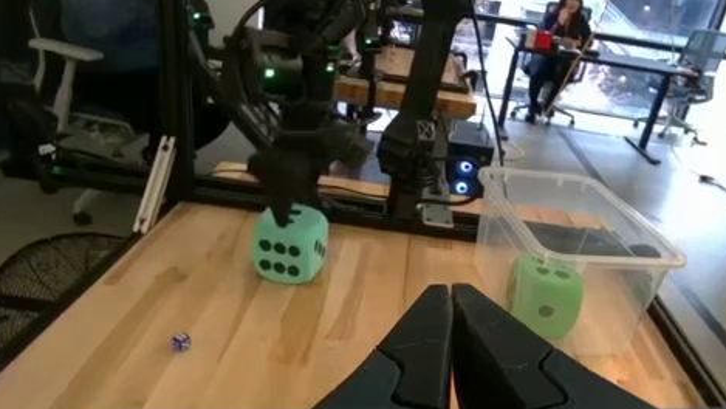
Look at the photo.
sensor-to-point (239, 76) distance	1.7 feet
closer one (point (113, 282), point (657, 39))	point (113, 282)
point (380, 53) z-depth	6.3 feet
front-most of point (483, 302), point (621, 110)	point (483, 302)
